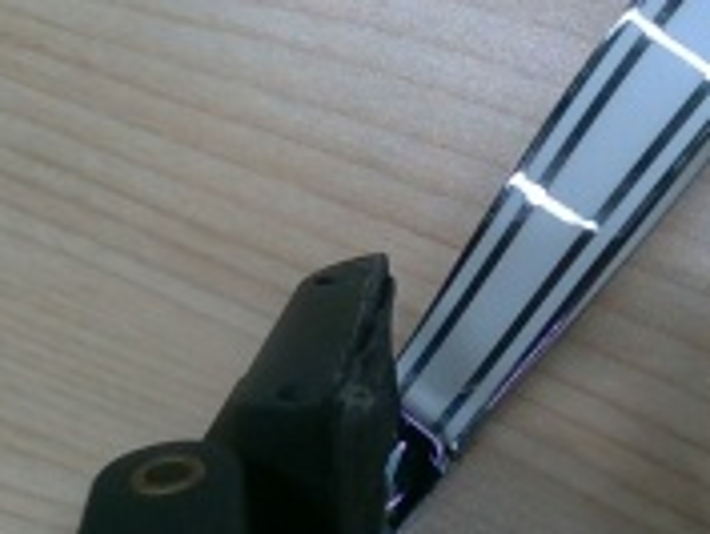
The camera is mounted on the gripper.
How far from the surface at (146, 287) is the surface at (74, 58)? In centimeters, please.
3.9cm
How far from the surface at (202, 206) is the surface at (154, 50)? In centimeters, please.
2.7cm
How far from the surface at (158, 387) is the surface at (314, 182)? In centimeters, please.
4.0cm
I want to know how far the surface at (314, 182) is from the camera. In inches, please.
5.2in
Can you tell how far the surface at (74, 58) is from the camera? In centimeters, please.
14.9cm
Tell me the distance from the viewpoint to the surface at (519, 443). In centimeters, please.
12.0cm
